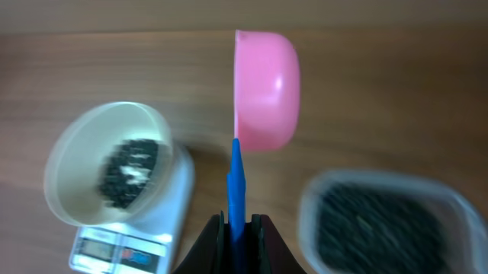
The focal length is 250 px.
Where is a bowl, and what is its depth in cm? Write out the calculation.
Position in the image: (117, 122)
Edges: (108, 103), (108, 222)
Apparent span = 222 - 103 = 119 px
True span: about 16.3 cm
Distance from the camera = focal length * true span / apparent span = 250 * 16.3 / 119 = 34.2 cm
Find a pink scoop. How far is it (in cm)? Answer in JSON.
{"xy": [267, 68], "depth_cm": 12.7}
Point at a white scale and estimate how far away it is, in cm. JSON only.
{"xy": [120, 248], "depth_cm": 34.8}
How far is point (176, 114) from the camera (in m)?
0.45
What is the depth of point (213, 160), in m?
0.39
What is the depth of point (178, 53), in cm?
50.5
